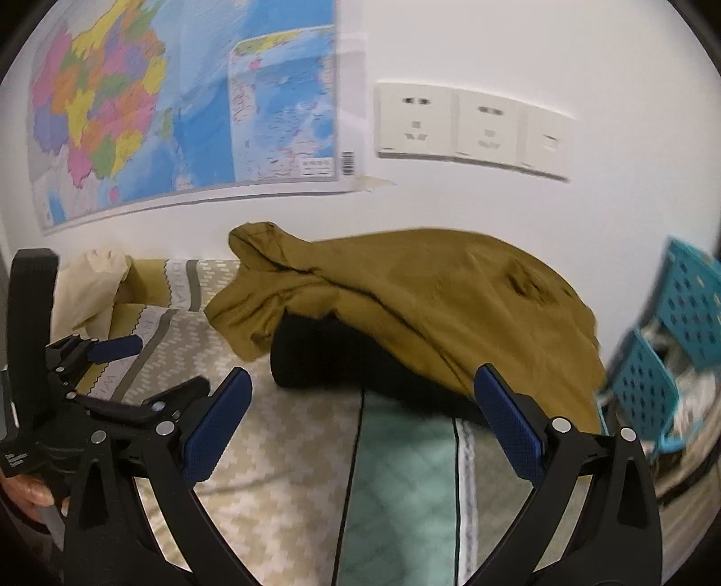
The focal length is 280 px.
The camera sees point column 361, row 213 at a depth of 336 millimetres.
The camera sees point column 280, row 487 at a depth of 167 millimetres.
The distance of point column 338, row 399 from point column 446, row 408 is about 94 millimetres.
